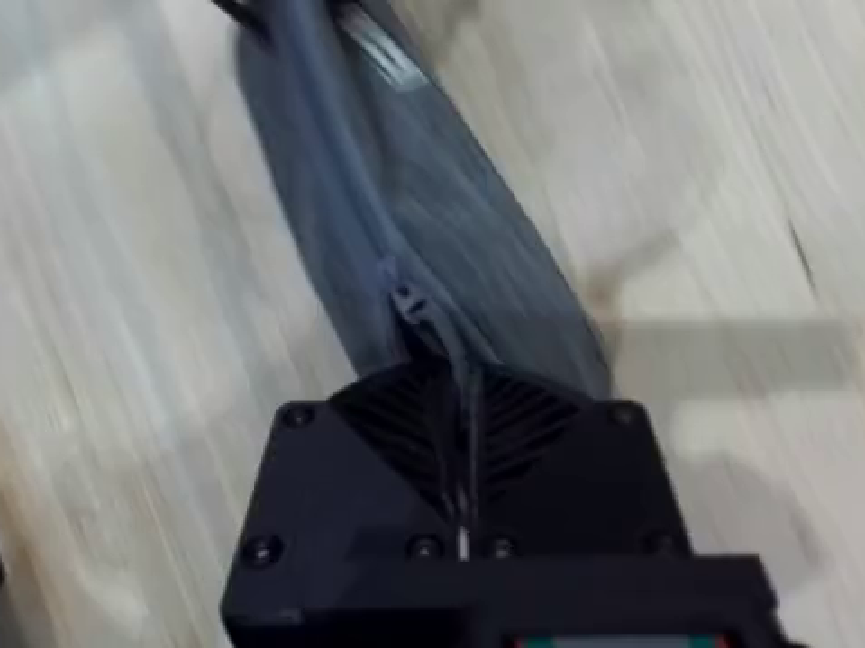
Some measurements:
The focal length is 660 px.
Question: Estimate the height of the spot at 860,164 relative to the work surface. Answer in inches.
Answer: roughly 0.0 inches

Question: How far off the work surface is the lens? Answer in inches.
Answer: roughly 11.7 inches

